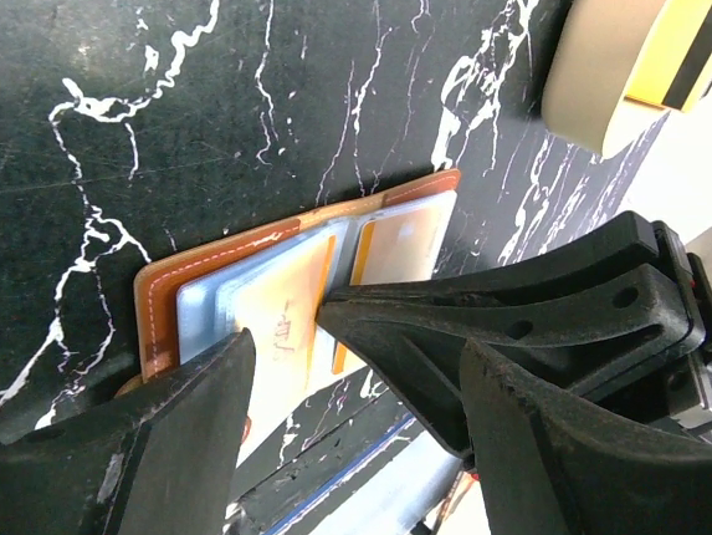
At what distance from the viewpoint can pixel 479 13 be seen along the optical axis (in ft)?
0.613

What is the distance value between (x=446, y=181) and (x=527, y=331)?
96 mm

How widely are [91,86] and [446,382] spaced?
14.3 cm

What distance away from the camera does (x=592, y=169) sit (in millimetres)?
442

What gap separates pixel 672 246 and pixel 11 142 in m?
0.181

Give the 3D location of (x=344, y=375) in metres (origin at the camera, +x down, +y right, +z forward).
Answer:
(0.055, -0.006, 0.247)

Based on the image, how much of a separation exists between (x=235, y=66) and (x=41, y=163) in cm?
5.0

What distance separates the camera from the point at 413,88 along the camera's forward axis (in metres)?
0.180

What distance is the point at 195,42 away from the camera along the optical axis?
0.111 m

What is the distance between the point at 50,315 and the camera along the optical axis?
4.64 inches

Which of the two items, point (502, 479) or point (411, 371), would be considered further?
point (411, 371)

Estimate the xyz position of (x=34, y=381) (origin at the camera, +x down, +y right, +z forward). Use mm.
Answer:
(29, -82, 123)

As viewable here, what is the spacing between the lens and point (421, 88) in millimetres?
184

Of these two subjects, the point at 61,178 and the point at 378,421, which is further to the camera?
the point at 378,421

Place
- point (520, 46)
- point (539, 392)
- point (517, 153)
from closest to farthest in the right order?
point (539, 392) → point (520, 46) → point (517, 153)

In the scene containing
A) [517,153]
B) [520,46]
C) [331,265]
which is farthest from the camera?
[517,153]

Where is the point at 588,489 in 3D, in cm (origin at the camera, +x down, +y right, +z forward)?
(2.9, 3.1, 6.3)

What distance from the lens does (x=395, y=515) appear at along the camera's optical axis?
613mm

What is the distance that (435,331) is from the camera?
0.566ft

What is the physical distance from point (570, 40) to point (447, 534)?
87.4 cm

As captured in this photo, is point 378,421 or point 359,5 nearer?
point 359,5

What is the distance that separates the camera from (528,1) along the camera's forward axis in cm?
21.0

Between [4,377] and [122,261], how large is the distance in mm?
39
